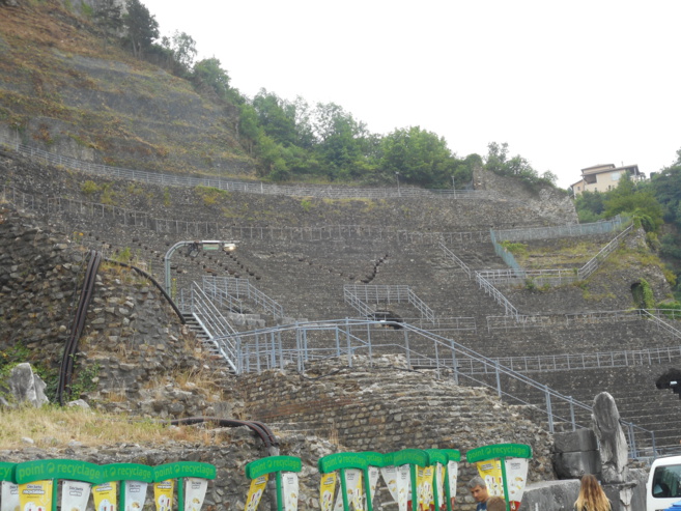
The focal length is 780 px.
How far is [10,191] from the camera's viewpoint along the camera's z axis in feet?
95.3

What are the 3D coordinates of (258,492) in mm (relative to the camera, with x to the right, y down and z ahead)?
(-838, 2429, 8000)

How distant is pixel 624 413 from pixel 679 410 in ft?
5.02

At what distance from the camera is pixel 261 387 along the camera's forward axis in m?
15.1

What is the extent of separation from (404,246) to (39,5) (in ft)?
103

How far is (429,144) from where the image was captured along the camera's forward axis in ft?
176

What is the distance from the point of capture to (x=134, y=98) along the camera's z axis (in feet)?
157

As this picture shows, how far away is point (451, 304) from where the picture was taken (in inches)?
1162

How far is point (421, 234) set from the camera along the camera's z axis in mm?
39125

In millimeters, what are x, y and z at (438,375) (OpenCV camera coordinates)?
(2023, 2471, 16062)

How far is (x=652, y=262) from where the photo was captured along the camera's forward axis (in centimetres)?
3416

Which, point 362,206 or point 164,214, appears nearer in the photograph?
point 164,214

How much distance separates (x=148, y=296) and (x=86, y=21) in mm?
44592

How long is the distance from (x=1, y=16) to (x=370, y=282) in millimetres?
30921

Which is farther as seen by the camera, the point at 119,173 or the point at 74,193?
the point at 119,173

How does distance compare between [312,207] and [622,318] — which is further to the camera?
[312,207]

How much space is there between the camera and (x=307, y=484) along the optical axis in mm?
10656

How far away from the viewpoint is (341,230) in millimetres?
37969

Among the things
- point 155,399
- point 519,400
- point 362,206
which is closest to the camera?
point 155,399

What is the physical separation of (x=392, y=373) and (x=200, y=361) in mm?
3929

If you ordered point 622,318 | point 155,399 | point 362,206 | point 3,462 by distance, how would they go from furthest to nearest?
point 362,206 → point 622,318 → point 155,399 → point 3,462

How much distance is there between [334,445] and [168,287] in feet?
22.6

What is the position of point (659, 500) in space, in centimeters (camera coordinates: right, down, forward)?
(408, 313, 999)
